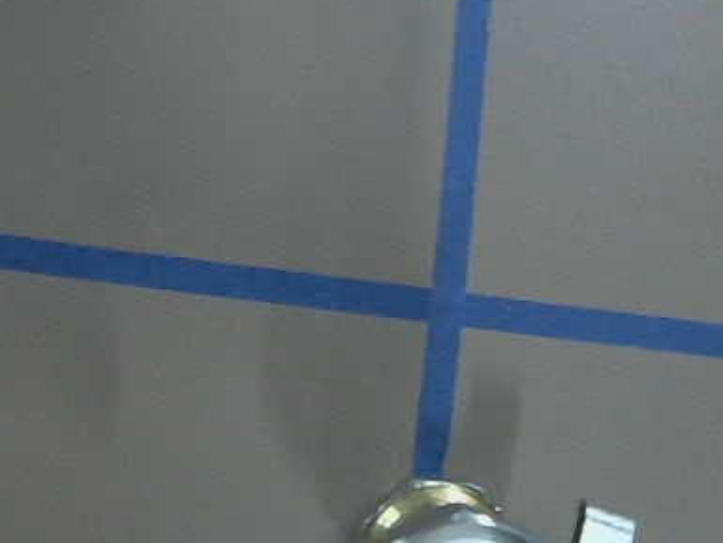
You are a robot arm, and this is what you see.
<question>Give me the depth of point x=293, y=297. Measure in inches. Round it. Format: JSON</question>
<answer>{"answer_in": 10}</answer>
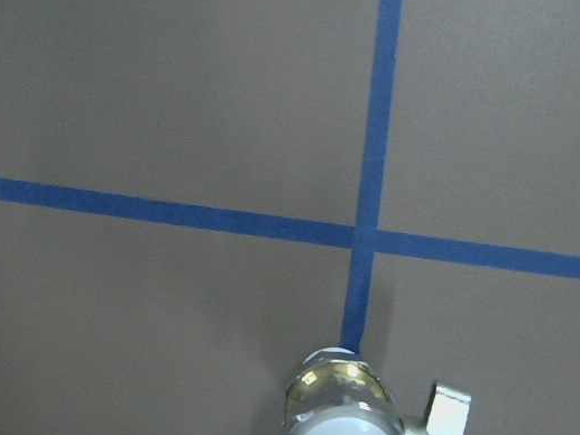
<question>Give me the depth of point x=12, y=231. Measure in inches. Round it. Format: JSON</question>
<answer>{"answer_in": 9}</answer>
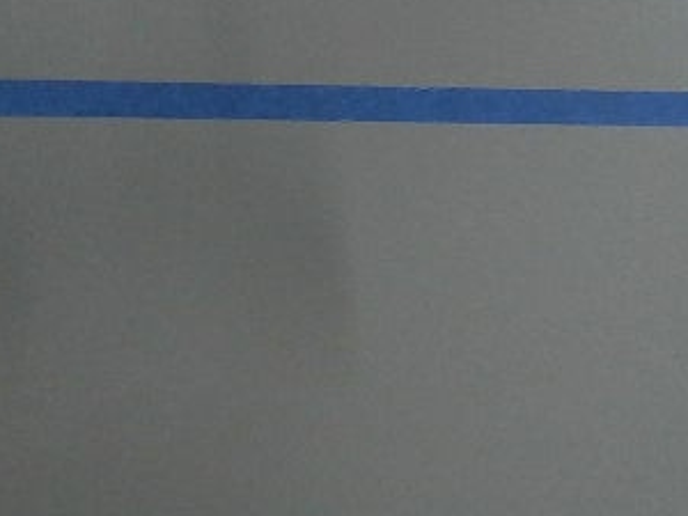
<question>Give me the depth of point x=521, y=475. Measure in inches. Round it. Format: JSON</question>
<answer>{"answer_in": 12}</answer>
